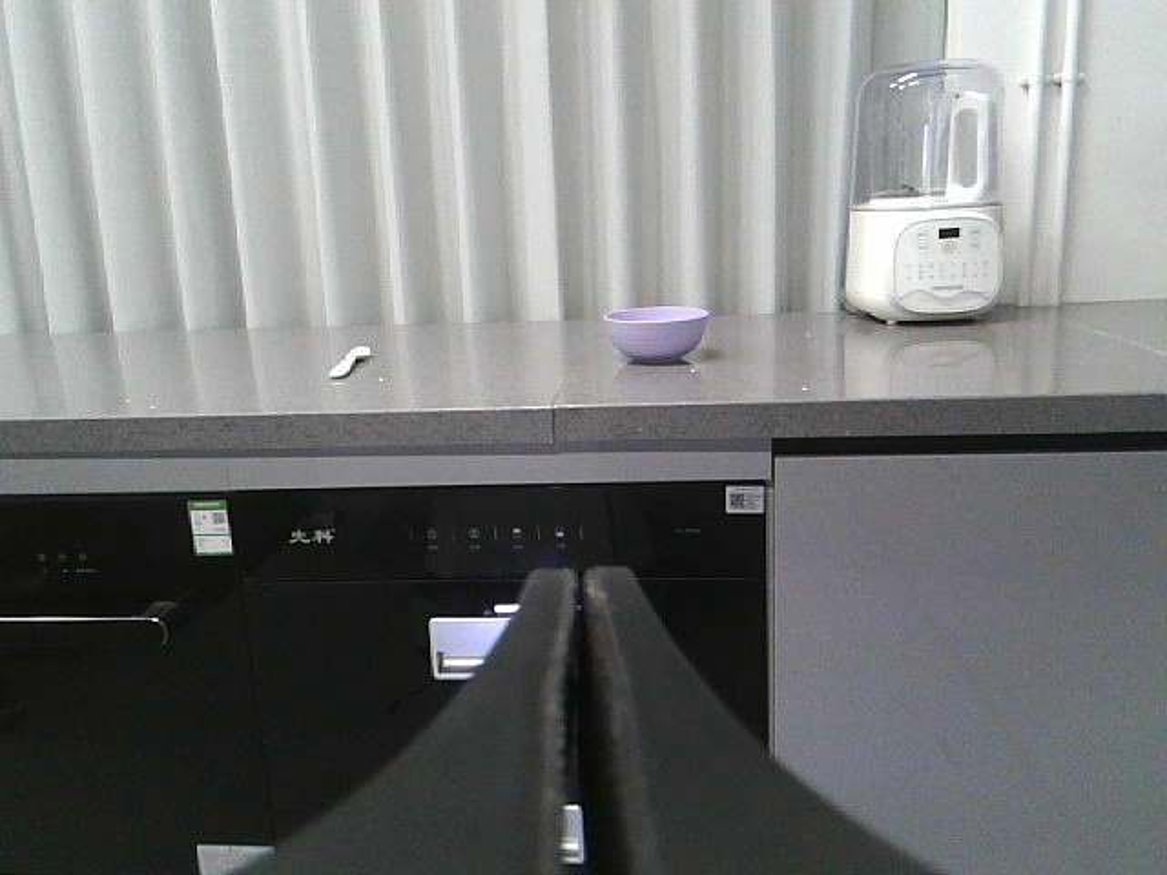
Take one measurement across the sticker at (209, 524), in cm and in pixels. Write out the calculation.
Actual size: about 6.3 cm
Edge pixels: (206, 500), (214, 554)
Size in the image = sqrt((214 - 206)^2 + (554 - 500)^2) = 55 px
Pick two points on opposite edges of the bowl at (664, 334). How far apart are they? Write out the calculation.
Actual size: about 11.5 cm
Edge pixels: (609, 334), (702, 334)
Size in the image = 702 - 609 = 93 px
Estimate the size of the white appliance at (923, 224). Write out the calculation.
Actual size: about 36.5 cm
Edge pixels: (923, 64), (923, 319)
Size in the image = 319 - 64 = 255 px
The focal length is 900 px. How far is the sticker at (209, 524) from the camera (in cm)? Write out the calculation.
Depth = focal length * actual size / size in the image = 900 * 6.3 / 55 = 103.1 cm
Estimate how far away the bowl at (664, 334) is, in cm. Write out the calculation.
Depth = focal length * actual size / size in the image = 900 * 11.5 / 93 = 111.3 cm
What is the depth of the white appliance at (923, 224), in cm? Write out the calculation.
Depth = focal length * actual size / size in the image = 900 * 36.5 / 255 = 128.8 cm
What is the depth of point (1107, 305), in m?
1.428
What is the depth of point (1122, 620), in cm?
95.4
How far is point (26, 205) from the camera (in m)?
1.656
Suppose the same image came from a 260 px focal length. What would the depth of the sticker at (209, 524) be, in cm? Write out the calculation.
Depth = focal length * actual size / size in the image = 260 * 6.3 / 55 = 29.8 cm
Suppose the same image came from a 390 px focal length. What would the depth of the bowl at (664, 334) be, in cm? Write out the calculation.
Depth = focal length * actual size / size in the image = 390 * 11.5 / 93 = 48.2 cm
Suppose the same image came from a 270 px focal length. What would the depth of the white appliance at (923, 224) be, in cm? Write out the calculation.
Depth = focal length * actual size / size in the image = 270 * 36.5 / 255 = 38.6 cm
